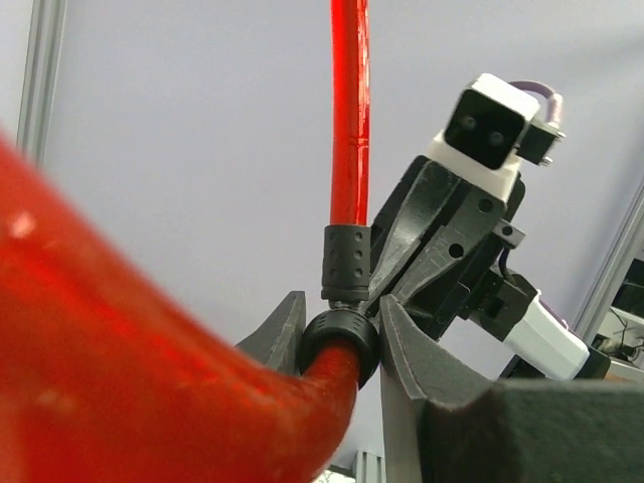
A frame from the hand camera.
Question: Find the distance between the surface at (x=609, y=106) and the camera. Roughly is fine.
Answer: Maybe 0.67 metres.

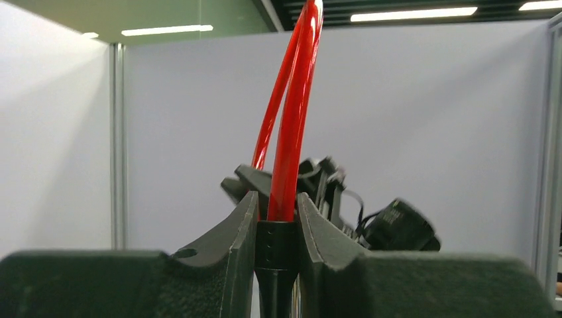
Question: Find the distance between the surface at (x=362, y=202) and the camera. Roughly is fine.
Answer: Maybe 0.67 metres.

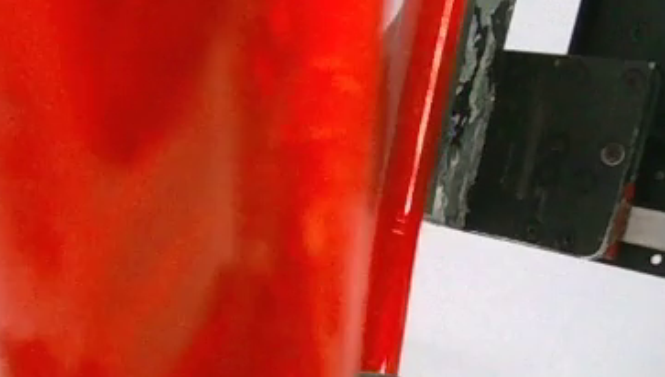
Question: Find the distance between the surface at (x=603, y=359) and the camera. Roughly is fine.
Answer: Maybe 0.70 metres.

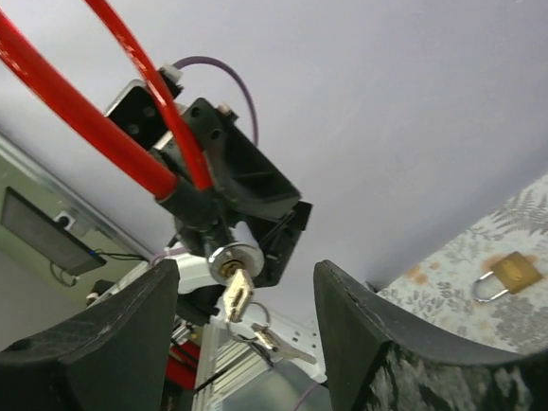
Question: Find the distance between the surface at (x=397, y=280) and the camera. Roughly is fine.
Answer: Maybe 0.87 metres.

